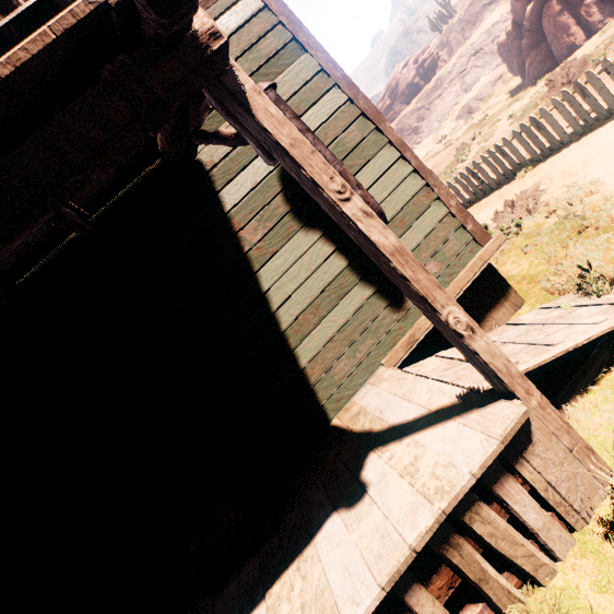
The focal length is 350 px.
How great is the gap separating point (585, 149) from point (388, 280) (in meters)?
6.18

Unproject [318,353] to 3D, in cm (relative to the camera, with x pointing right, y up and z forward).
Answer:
(12, -51, 378)

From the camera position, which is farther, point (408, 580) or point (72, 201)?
point (72, 201)

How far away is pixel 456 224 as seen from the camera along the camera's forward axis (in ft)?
13.7

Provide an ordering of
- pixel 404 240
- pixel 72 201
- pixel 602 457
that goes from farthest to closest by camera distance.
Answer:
pixel 404 240 → pixel 72 201 → pixel 602 457

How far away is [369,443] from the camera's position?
9.39 ft

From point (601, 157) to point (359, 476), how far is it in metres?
6.96

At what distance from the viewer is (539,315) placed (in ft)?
11.7

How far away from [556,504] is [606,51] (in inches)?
573

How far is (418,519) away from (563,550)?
972mm

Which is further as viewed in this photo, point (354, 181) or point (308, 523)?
point (354, 181)

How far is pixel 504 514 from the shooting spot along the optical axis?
2.04 meters

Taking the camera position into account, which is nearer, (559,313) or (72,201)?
(72,201)

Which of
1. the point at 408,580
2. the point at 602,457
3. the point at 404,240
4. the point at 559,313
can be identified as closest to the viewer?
the point at 408,580

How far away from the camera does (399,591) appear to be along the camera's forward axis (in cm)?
184

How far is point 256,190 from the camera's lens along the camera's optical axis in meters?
3.75

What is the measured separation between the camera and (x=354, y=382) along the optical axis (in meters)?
3.84

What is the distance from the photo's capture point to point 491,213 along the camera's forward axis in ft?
28.5

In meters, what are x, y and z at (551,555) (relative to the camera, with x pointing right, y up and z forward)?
(1.51, -1.54, 2.14)

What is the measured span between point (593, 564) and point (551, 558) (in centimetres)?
24

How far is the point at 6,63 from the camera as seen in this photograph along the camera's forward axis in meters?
1.28

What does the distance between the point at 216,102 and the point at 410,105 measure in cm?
5064

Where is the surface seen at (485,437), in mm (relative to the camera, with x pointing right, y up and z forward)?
(1035, -759, 2015)
